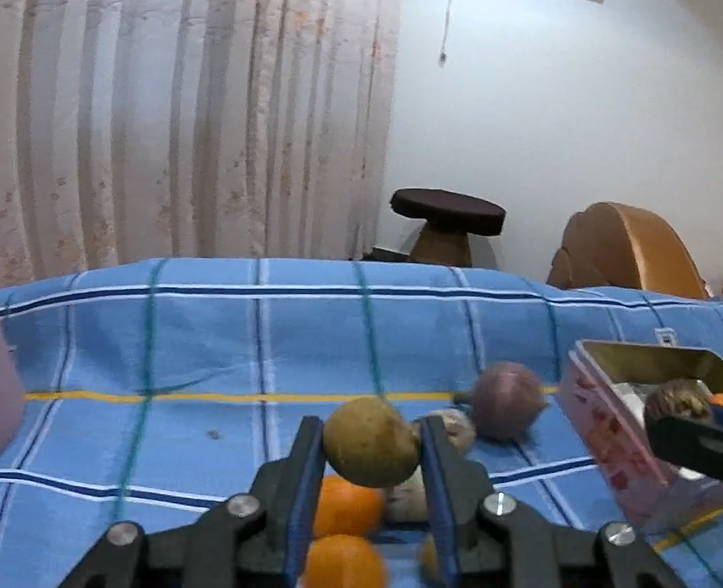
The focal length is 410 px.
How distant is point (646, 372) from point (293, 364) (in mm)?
309

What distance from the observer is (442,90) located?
2.235 m

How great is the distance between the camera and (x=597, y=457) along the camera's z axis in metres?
0.221

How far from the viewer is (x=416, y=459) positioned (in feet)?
0.343

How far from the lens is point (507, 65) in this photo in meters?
2.052

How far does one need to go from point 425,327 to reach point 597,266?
146.0 cm

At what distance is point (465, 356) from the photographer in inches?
11.42

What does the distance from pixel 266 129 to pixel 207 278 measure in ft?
3.925

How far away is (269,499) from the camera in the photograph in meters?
0.079

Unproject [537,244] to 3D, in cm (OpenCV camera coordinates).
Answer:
(111.6, -33.1, 239.4)

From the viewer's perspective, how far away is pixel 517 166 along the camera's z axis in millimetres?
2263

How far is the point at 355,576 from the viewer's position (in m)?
0.122

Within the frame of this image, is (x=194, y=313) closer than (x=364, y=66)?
Yes

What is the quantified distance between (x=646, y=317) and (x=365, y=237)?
2219mm

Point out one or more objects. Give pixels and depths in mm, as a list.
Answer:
- small olive-brown fruit (370, 439): 102 mm

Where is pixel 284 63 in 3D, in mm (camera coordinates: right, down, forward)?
(-291, -873, 1328)

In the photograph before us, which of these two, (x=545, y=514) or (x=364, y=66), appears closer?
(x=545, y=514)
